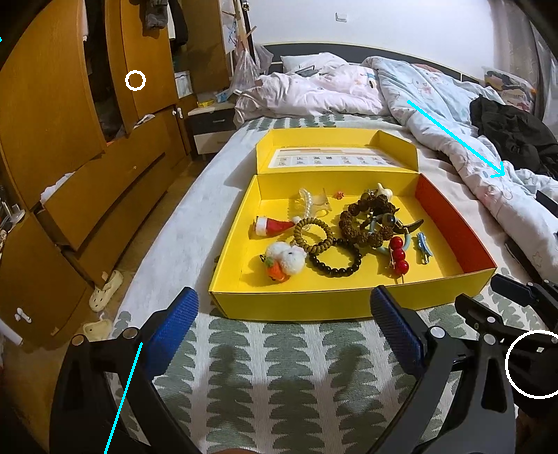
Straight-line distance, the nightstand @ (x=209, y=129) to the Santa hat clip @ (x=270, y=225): 57.2 in.
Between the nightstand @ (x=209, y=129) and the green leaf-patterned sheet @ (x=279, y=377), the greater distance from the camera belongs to the nightstand.
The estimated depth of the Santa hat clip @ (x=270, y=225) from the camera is 12.7 in.
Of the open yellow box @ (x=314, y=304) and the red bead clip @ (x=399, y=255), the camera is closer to the open yellow box.
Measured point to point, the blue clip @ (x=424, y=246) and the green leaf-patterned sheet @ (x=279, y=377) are 10.0 in apart.
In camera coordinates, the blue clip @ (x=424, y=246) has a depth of 10.2 in.
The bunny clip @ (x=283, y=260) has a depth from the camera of 9.6 in.
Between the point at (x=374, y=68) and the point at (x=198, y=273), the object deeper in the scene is the point at (x=374, y=68).
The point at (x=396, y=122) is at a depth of 30.7 in.
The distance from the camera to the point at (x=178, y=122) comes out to 54.5 in.
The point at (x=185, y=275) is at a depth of 11.2 in.
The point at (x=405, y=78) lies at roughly 32.2 in from the camera.
